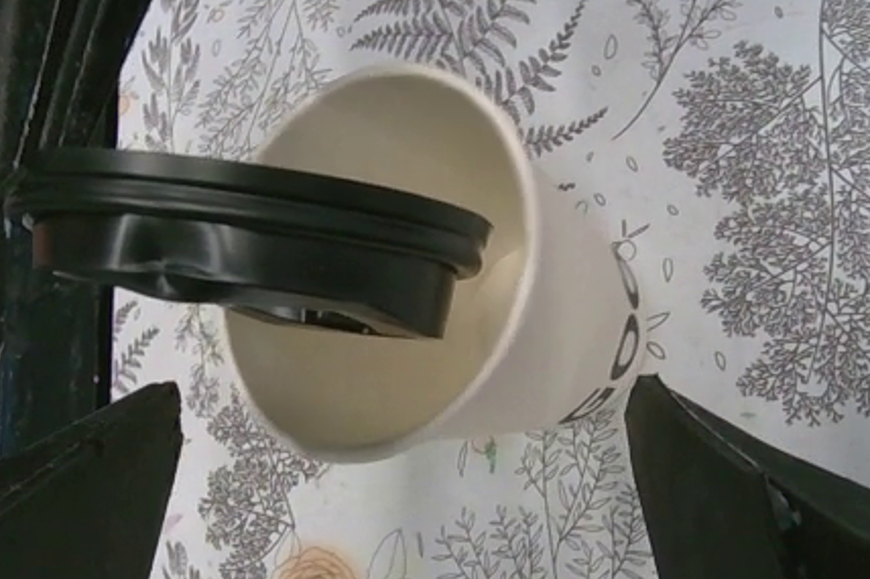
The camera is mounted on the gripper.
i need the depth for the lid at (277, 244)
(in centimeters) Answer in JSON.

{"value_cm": 12.0}

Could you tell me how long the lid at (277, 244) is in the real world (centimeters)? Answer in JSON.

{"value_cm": 7.8}

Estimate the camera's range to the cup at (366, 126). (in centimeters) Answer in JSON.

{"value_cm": 18.8}

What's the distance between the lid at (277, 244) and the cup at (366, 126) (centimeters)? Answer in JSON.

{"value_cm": 7.6}

